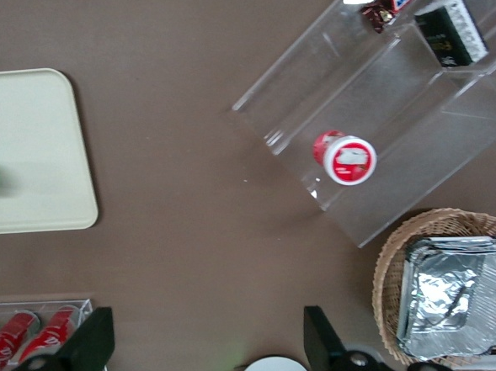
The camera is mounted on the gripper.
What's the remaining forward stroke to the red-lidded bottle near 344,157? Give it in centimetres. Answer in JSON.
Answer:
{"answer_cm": 21.4}
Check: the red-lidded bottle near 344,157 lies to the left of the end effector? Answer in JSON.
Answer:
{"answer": false}
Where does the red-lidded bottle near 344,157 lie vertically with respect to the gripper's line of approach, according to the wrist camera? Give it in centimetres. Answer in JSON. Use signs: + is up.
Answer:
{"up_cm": 7.0}
